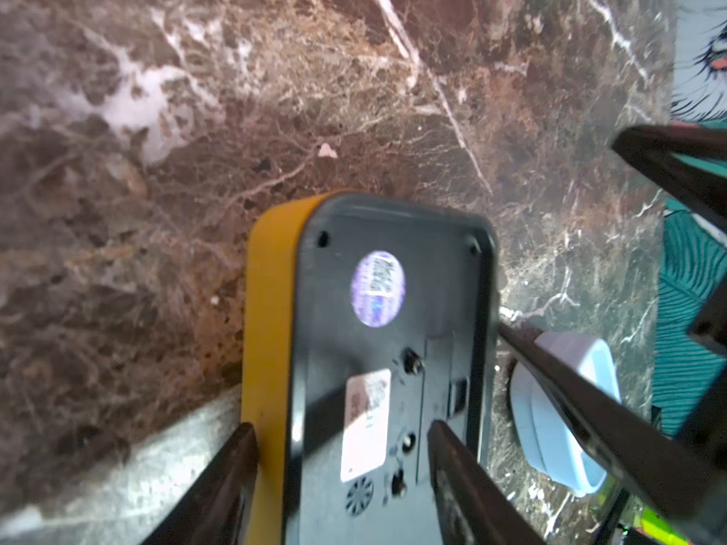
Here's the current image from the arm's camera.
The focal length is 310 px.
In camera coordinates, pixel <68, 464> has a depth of 3.2 in.
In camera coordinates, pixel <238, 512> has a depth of 3.1 in.
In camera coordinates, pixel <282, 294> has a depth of 3.1 in.
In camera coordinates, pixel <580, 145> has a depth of 11.6 in.
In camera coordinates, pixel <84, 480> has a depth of 3.3 in.
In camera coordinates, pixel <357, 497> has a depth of 4.1 in.
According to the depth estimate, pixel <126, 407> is 3.5 in from the camera.
